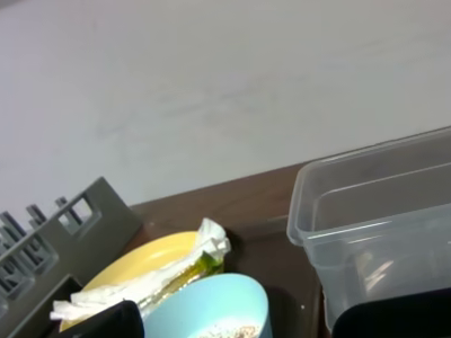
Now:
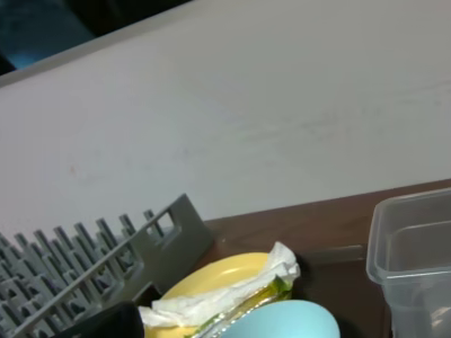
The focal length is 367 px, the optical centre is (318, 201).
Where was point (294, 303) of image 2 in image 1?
[223, 277]
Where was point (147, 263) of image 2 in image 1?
[62, 254]
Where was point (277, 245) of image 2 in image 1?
[206, 221]
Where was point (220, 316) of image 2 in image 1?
[147, 299]
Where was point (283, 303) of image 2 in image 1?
[211, 279]
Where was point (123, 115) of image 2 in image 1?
[18, 93]
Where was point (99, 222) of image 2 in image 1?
[3, 216]
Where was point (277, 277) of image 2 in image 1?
[205, 253]
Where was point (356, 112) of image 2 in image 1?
[281, 80]
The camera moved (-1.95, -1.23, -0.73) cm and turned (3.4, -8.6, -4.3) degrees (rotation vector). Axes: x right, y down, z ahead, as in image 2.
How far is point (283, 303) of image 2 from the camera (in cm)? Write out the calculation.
Match in image 1: (211, 279)
Lens distortion: small
Corrected for the turn = (211, 279) rotated by (-3.4, 8.6, 4.3) degrees = (261, 293)
Shift in x = 261 − 283 = -22 px
Pixels from centre = 261 − 318 = -57 px
Depth = (focal length × move right − pixels from centre × move ahead) / shift = (367 × (-1.95) − (-57) × (-0.73)) / (-22) = (-715.65 − 41.61) / (-22) = -757.26 / (-22) = 34.4 cm
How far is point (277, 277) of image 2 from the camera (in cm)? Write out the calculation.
Match in image 1: (205, 253)
Lens distortion: small
Corrected for the turn = (205, 253) rotated by (-3.4, 8.6, 4.3) degrees = (258, 267)
Shift in x = 258 − 277 = -19 px
Pixels from centre = 258 − 318 = -60 px
Depth = (focal length × move right − pixels from centre × move ahead) / shift = (367 × (-1.95) − (-60) × (-0.73)) / (-19) = (-715.65 − 43.8) / (-19) = -759.45 / (-19) = 40.0 cm
